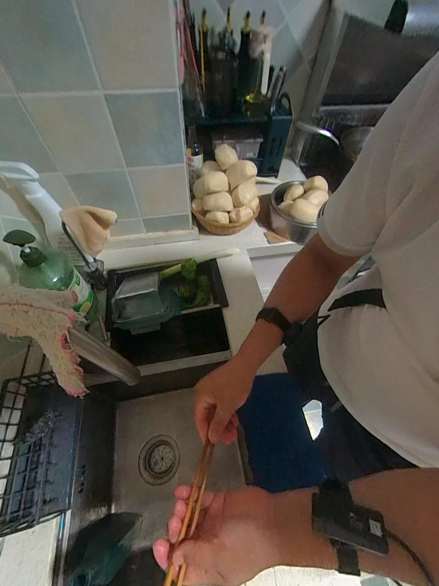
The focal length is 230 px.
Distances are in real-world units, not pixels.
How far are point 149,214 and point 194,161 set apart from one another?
0.28 m

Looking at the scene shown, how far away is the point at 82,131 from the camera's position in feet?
1.68

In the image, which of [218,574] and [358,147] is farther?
[358,147]

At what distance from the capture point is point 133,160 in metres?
0.57

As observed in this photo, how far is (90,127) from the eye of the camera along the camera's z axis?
0.51 m

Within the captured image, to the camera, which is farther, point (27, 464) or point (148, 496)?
point (148, 496)

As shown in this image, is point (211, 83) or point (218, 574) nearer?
point (218, 574)

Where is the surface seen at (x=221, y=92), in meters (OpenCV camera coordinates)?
(0.008, -0.678, 0.775)

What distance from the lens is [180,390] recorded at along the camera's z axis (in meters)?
0.71

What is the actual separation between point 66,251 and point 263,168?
0.80 metres

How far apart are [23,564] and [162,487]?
279mm

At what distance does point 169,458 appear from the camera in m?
0.66

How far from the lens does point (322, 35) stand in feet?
2.61

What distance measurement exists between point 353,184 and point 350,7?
86.6cm

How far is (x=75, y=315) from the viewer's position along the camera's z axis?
24.7 centimetres

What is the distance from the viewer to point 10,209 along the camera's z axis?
0.55 meters

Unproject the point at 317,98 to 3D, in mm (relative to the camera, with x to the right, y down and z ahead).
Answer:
(377, -747, 879)

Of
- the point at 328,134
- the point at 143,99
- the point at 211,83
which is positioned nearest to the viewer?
the point at 143,99

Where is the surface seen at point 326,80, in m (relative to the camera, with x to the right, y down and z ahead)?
(0.390, -0.771, 0.830)

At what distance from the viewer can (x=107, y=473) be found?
1.950 feet

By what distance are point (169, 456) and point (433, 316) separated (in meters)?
0.72

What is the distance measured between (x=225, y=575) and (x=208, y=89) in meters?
1.06

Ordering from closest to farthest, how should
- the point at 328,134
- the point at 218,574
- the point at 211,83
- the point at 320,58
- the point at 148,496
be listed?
the point at 218,574 < the point at 148,496 < the point at 211,83 < the point at 320,58 < the point at 328,134
